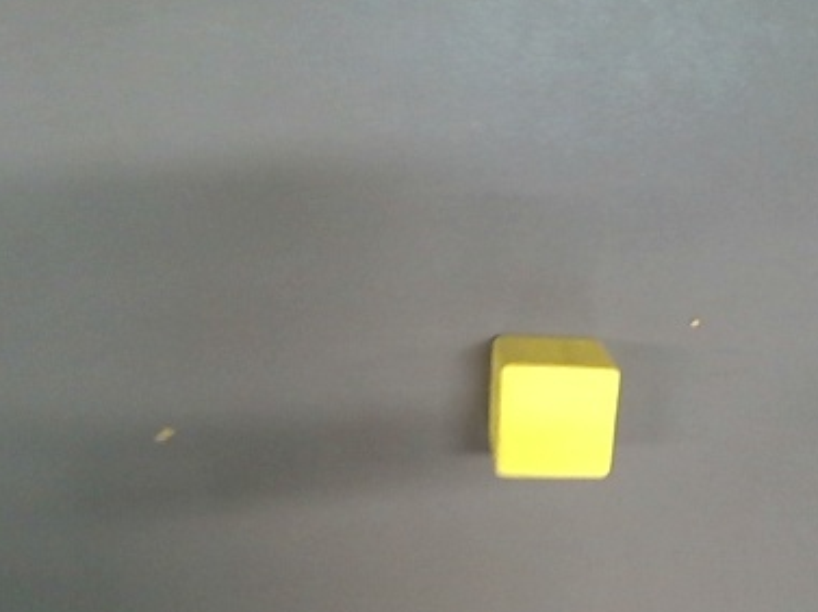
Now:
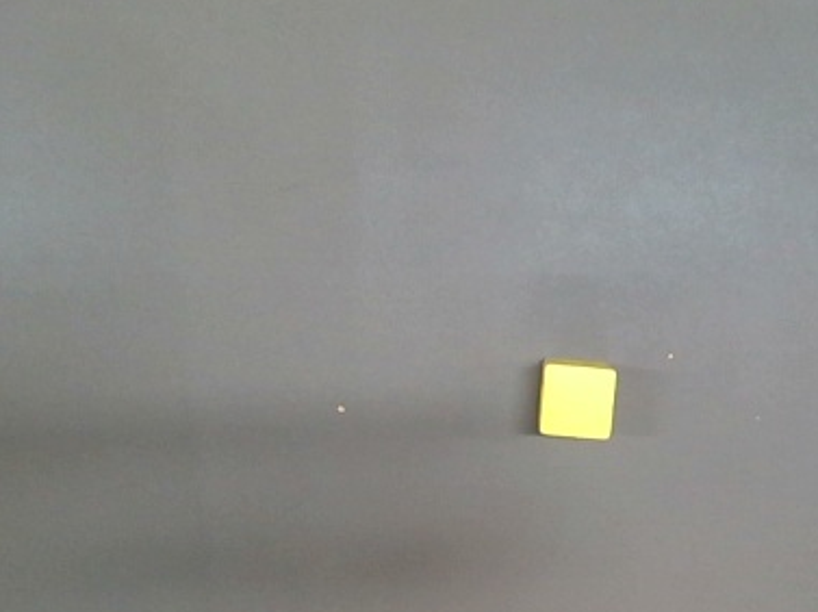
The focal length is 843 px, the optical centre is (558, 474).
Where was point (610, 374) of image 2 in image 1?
[608, 375]
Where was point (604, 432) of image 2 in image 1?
[600, 468]
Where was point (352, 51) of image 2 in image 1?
out of view
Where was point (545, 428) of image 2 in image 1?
[505, 466]
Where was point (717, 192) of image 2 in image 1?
[779, 42]
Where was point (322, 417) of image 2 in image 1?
[137, 445]
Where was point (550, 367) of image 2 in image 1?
[507, 367]
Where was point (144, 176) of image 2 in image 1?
out of view
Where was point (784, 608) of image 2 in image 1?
out of view
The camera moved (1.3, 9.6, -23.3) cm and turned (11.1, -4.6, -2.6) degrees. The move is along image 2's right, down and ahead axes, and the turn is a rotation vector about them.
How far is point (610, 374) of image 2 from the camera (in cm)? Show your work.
Match in image 1: (608, 375)
Lens distortion: small
With the camera's turn undone = (608, 375) rotated by (-11.1, 4.6, 2.6) degrees = (677, 543)
Parallax in y = 543 - 374 = 169 px
Pixels from centre = 543 - 474 = 69 px
Depth = (focal length * move down - pixels from centre * move ahead) / parallax = (843 * 9.6 - 69 * (-23.3)) / 169 = (8092.8 - (-1607.7)) / 169 = 9700.5 / 169 = 57.4 cm
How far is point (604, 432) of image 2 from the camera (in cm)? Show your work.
Match in image 1: (600, 468)
Lens distortion: small
With the camera's turn undone = (600, 468) rotated by (-11.1, 4.6, 2.6) degrees = (666, 637)
Parallax in y = 637 - 432 = 205 px
Pixels from centre = 637 - 474 = 163 px
Depth = (focal length * move down - pixels from centre * move ahead) / parallax = (843 * 9.6 - 163 * (-23.3)) / 205 = (8092.8 - (-3797.9)) / 205 = 11890.7 / 205 = 58.0 cm
